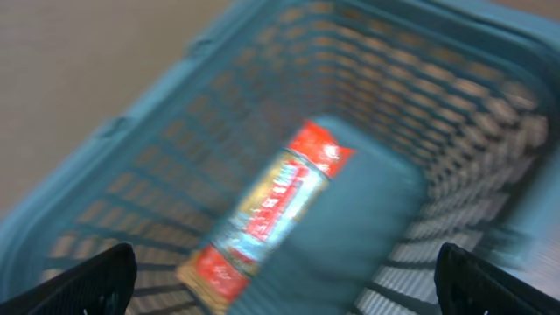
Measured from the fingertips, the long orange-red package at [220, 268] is 0.354 meters away.
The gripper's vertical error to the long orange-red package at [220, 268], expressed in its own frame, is 0.254 meters down.
